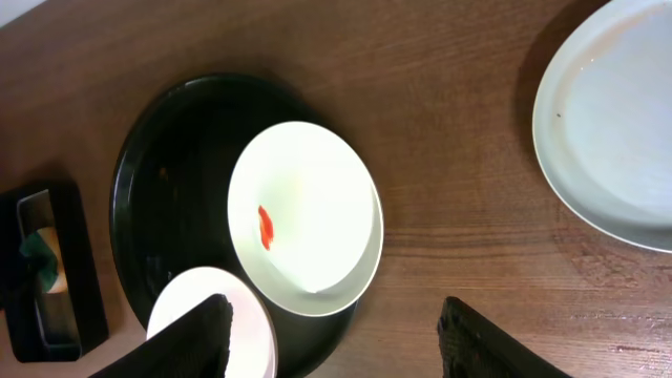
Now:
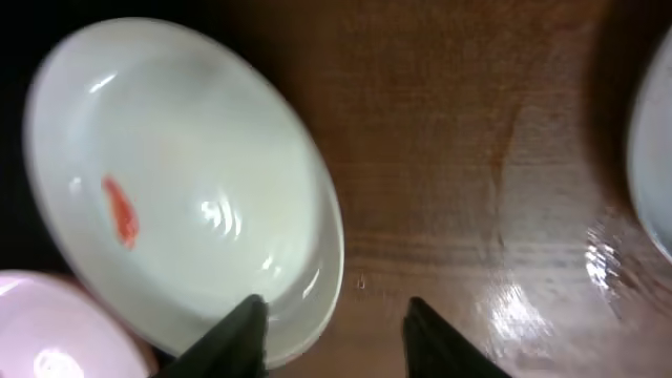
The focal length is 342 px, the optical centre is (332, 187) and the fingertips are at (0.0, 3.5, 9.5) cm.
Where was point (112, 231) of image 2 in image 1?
[260, 239]
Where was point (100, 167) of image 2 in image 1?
[257, 202]
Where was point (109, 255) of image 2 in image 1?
[257, 253]
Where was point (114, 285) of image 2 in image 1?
[259, 270]
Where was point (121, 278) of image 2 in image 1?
[263, 267]
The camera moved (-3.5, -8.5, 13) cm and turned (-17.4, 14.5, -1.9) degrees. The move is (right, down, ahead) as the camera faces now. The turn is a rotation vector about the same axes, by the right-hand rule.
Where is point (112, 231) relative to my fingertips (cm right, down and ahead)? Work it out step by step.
Match in image 1: (260, 239)
Lens distortion: small
Without the rotation = (260, 239) rotated by (17.4, -14.5, 1.9) degrees = (161, 130)
Parallax in y = 130 - 231 = -101 px
Pixels from centre = 130 - 187 = -57 px
Depth = (focal length × move down - pixels from centre × move ahead) / parallax = (342 × (-8.5) - (-57) × 13) / (-101) = (-2907 - (-741)) / (-101) = -2166 / (-101) = 21.4 cm
Right of the camera ≈ -13.9 cm
Down from the camera ≈ 2.8 cm
From the fingertips = (right, down, depth) - fingertips = (-13.9, 2.8, 21.4) - (0.0, 3.5, 9.5) = (-13.9, -0.7, 11.9) cm
Is that point where the fingertips would close? no
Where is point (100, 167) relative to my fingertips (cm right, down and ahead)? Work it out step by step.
Match in image 1: (257, 202)
Lens distortion: small
Without the rotation = (257, 202) rotated by (17.4, -14.5, 1.9) degrees = (155, 87)
Parallax in y = 87 - 167 = -80 px
Pixels from centre = 87 - 187 = -100 px
Depth = (focal length × move down - pixels from centre × move ahead) / parallax = (342 × (-8.5) - (-100) × 13) / (-80) = (-2907 - (-1300)) / (-80) = -1607 / (-80) = 20.1 cm
Right of the camera ≈ -13.8 cm
Down from the camera ≈ -1.2 cm
From the fingertips = (right, down, depth) - fingertips = (-13.8, -1.2, 20.1) - (0.0, 3.5, 9.5) = (-13.8, -4.7, 10.6) cm
Is that point where the fingertips would close? no
